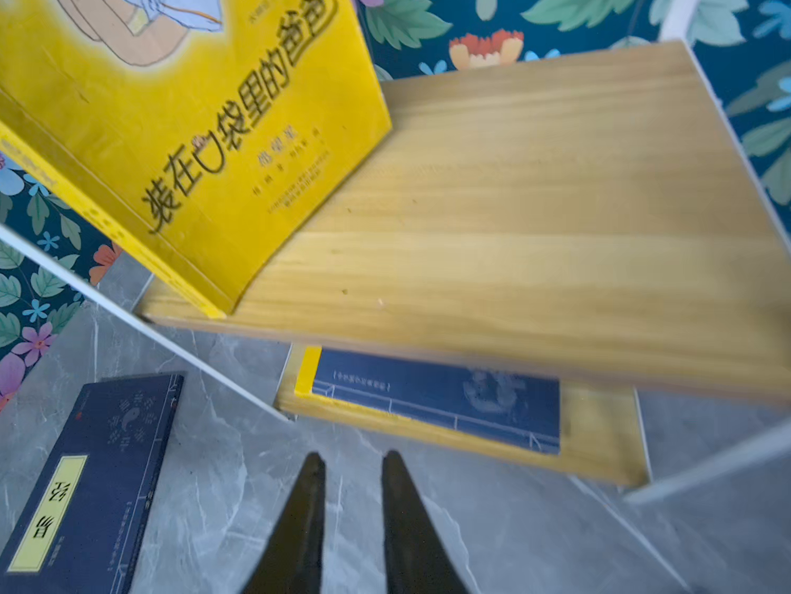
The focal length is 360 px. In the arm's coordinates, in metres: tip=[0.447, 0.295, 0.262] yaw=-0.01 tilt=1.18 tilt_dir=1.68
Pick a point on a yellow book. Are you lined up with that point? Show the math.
Yellow book: at (176, 87)
Going straight down, the gripper lands at: (344, 469)
Gap right in the image ≈ -0.053 m
Gap up in the image ≈ 0.119 m
Image right, in the arm's axes = (cos(yaw), sin(yaw)) = (cos(-0.01), sin(-0.01)) = (1.000, -0.010)
Image up, in the arm's axes = (-sin(yaw), cos(yaw)) = (0.010, 1.000)
Move = gap right * image right + gap up * image up = -0.053 * (1.000, -0.010) + 0.119 * (0.010, 1.000) = (-0.052, 0.120) m
Target = tip + move = (0.447, 0.295) + (-0.052, 0.120) = (0.395, 0.415) m
Length of the move = sqrt((-0.052)^2 + 0.120^2) = 0.131 m
Lined up (within 0.02 m)? 0.131 >= 0.02, so no
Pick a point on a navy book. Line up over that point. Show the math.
Navy book: at (71, 551)
Going straight down, the gripper lands at: (344, 469)
Gap right in the image ≈ -0.330 m
Gap up in the image ≈ 0.002 m
Image right, in the arm's axes = (cos(yaw), sin(yaw)) = (cos(-0.01), sin(-0.01)) = (1.000, -0.010)
Image up, in the arm's axes = (-sin(yaw), cos(yaw)) = (0.010, 1.000)
Move = gap right * image right + gap up * image up = -0.330 * (1.000, -0.010) + 0.002 * (0.010, 1.000) = (-0.330, 0.005) m
Target = tip + move = (0.447, 0.295) + (-0.330, 0.005) = (0.117, 0.300) m
Length of the move = sqrt((-0.330)^2 + 0.005^2) = 0.330 m
Lined up before the move (within 0.02 m)? 0.330 >= 0.02, so no
